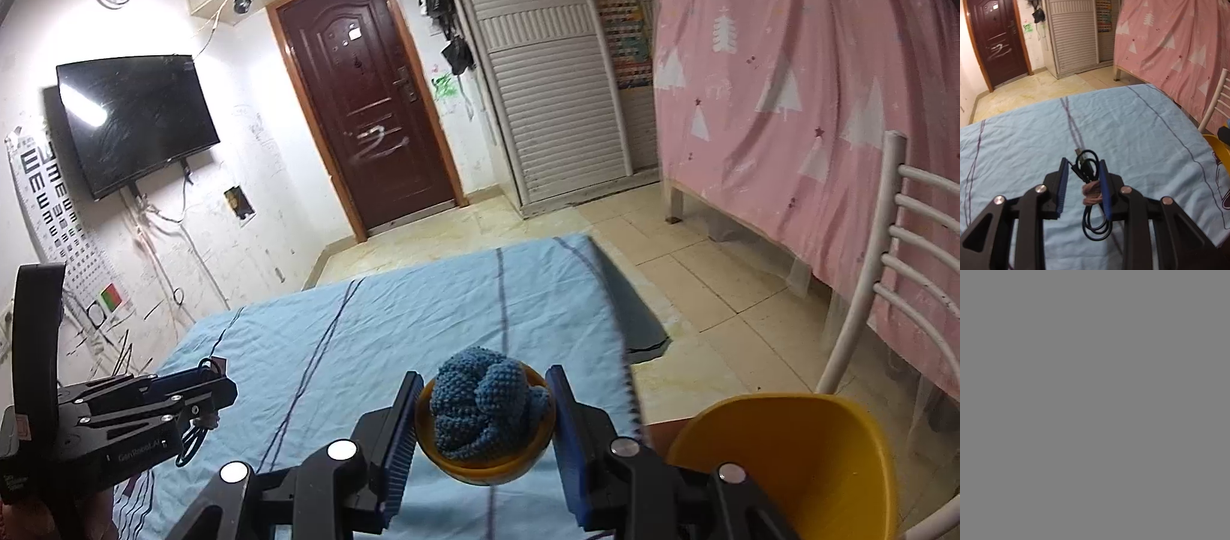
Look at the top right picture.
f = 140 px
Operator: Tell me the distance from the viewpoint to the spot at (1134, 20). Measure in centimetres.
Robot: 114.0
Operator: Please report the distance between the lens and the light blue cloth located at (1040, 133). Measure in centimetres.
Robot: 22.9
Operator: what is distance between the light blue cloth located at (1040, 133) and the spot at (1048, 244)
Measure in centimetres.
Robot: 17.8
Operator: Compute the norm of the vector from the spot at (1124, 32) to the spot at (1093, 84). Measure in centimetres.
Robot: 84.7
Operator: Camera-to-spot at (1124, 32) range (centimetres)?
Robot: 131.1
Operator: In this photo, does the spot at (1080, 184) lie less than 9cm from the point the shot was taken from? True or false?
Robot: false
